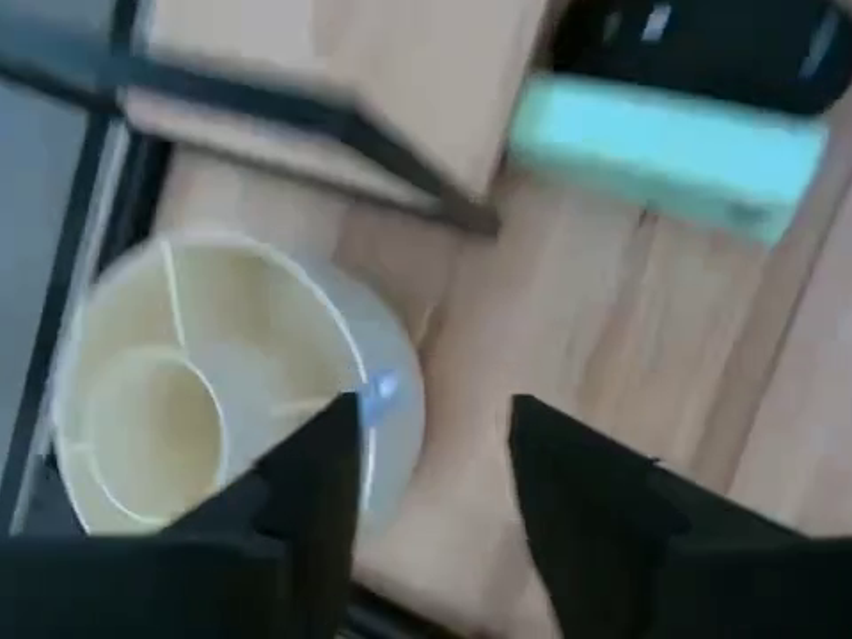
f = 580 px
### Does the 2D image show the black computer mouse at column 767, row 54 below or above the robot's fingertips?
Above

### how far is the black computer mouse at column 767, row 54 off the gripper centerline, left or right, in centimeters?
Right: 14.2 cm

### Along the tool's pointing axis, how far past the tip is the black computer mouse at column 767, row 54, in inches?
~6.1 in

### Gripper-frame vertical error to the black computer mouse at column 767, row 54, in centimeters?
Up: 8.0 cm

